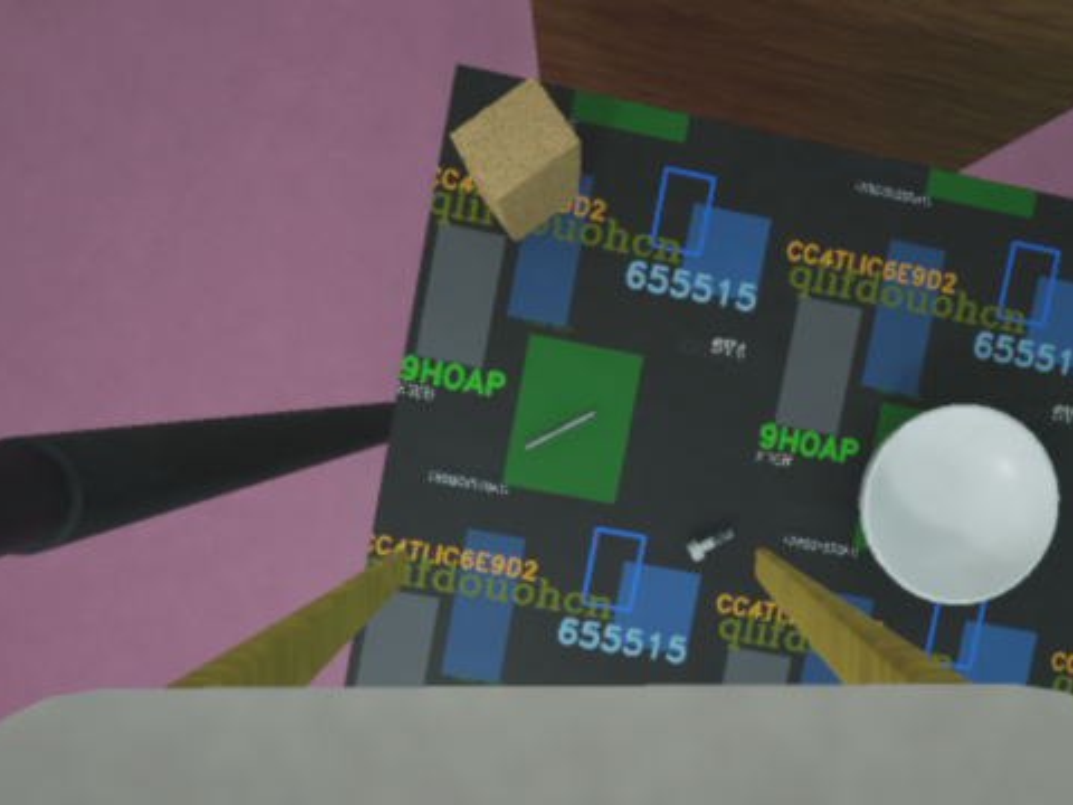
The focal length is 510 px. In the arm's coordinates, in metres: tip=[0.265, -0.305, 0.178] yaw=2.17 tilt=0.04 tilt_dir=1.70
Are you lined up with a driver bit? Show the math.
Driver bit: at (557, 430)
Where the gripper would land: (577, 451)
Gap right in the image ≈ -0.015 m
Gap up in the image ≈ 0.017 m
Image right, in the arm's axes = (cos(yaw), sin(yaw)) = (cos(2.17), sin(2.17)) = (-0.564, 0.826)
Image up, in the arm's axes = (-sin(yaw), cos(yaw)) = (-0.826, -0.564)
Move = gap right · image right + gap up · image up = -0.015 · (-0.564, 0.826) + 0.017 · (-0.826, -0.564) = (-0.006, -0.022) m
Goal = tip + move = (0.265, -0.305) + (-0.006, -0.022) = (0.259, -0.327) m
Distance to move = √((-0.006)² + (-0.022)²) = 0.023 m
Lined up (within 0.02 m)? 0.023 ≥ 0.02, so no
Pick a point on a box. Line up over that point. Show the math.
Box: at (521, 157)
Where the gripper would land: (577, 451)
Gap right in the image ≈ -0.035 m
Gap up in the image ≈ 0.192 m
Image right, in the arm's axes = (cos(yaw), sin(yaw)) = (cos(2.17), sin(2.17)) = (-0.564, 0.826)
Image up, in the arm's axes = (-sin(yaw), cos(yaw)) = (-0.826, -0.564)
Move = gap right · image right + gap up · image up = -0.035 · (-0.564, 0.826) + 0.192 · (-0.826, -0.564) = (-0.139, -0.137) m
Goal = tip + move = (0.265, -0.305) + (-0.139, -0.137) = (0.126, -0.442) m
Distance to move = √((-0.139)² + (-0.137)²) = 0.195 m
Lined up before the move (within 0.02 m)? 0.195 ≥ 0.02, so no
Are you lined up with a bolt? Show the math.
Bolt: at (707, 544)
Where the gripper would land: (577, 451)
Gap right in the image ≈ 0.105 m
Gap up in the image ≈ -0.075 m
Image right, in the arm's axes = (cos(yaw), sin(yaw)) = (cos(2.17), sin(2.17)) = (-0.564, 0.826)
Image up, in the arm's axes = (-sin(yaw), cos(yaw)) = (-0.826, -0.564)
Move = gap right · image right + gap up · image up = 0.105 · (-0.564, 0.826) + (-0.075) · (-0.826, -0.564) = (0.003, 0.129) m
Goal = tip + move = (0.265, -0.305) + (0.003, 0.129) = (0.268, -0.176) m
Distance to move = √(0.003² + 0.129²) = 0.129 m
Lined up (within 0.02 m)? 0.129 ≥ 0.02, so no
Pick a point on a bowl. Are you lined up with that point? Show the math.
Bowl: at (960, 504)
Where the gripper would land: (577, 451)
Gap right in the image ≈ 0.319 m
Gap up in the image ≈ -0.046 m
Image right, in the arm's axes = (cos(yaw), sin(yaw)) = (cos(2.17), sin(2.17)) = (-0.564, 0.826)
Image up, in the arm's axes = (-sin(yaw), cos(yaw)) = (-0.826, -0.564)
Move = gap right · image right + gap up · image up = 0.319 · (-0.564, 0.826) + (-0.046) · (-0.826, -0.564) = (-0.142, 0.289) m
Goal = tip + move = (0.265, -0.305) + (-0.142, 0.289) = (0.123, -0.016) m
Distance to move = √((-0.142)² + 0.289²) = 0.322 m
Lined up (within 0.02 m)? 0.322 ≥ 0.02, so no
